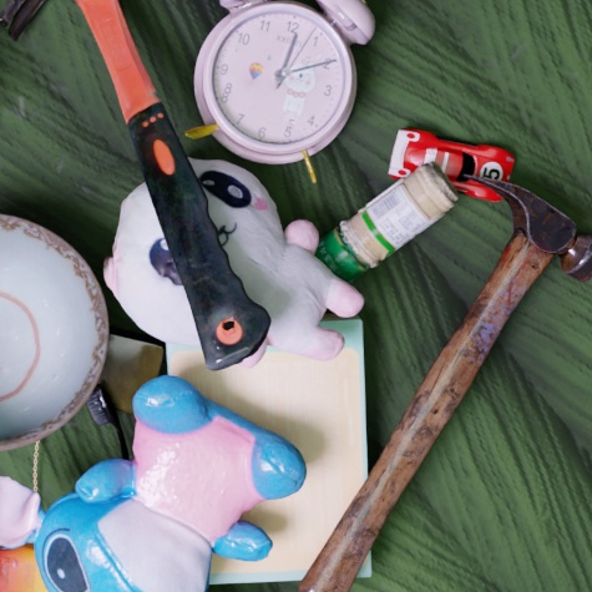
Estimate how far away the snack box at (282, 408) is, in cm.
83.9
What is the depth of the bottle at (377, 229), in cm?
81.1
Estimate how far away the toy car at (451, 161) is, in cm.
82.6
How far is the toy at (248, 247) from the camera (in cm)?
78.6
